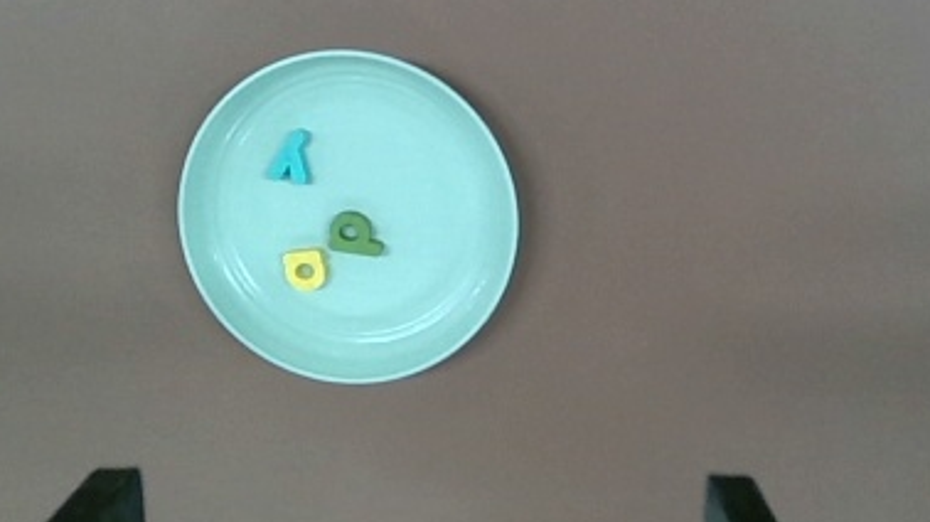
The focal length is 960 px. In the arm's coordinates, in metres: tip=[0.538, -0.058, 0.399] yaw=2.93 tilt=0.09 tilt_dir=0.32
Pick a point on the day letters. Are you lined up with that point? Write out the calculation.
Day letters: pixel (360, 237)
Where the gripper would land: (525, 139)
Error right in the picture ≈ -0.098 m
Error up in the picture ≈ -0.058 m
Picture right, in the arm's axes = (cos(yaw), sin(yaw)) = (cos(2.93), sin(2.93)) = (-0.978, 0.210)
Picture up, in the arm's axes = (-sin(yaw), cos(yaw)) = (-0.210, -0.978)
Move = error right × picture right + error up × picture up = -0.098 × (-0.978, 0.210) + (-0.058) × (-0.210, -0.978) = (0.108, 0.036) m
New position = tip + move = (0.538, -0.058) + (0.108, 0.036) = (0.646, -0.022) m
Distance to move = √(0.108² + 0.036²) = 0.114 m
Lined up (within 0.02 m)? 0.114 ≥ 0.02, so no
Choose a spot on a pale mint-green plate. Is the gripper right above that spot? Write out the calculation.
Pale mint-green plate: pixel (439, 296)
Where the gripper would land: (525, 139)
Error right in the picture ≈ -0.052 m
Error up in the picture ≈ -0.095 m
Picture right, in the arm's axes = (cos(yaw), sin(yaw)) = (cos(2.93), sin(2.93)) = (-0.978, 0.210)
Picture up, in the arm's axes = (-sin(yaw), cos(yaw)) = (-0.210, -0.978)
Move = error right × picture right + error up × picture up = -0.052 × (-0.978, 0.210) + (-0.095) × (-0.210, -0.978) = (0.071, 0.082) m
New position = tip + move = (0.538, -0.058) + (0.071, 0.082) = (0.609, 0.024) m
Distance to move = √(0.071² + 0.082²) = 0.108 m
Lined up (within 0.02 m)? 0.108 ≥ 0.02, so no
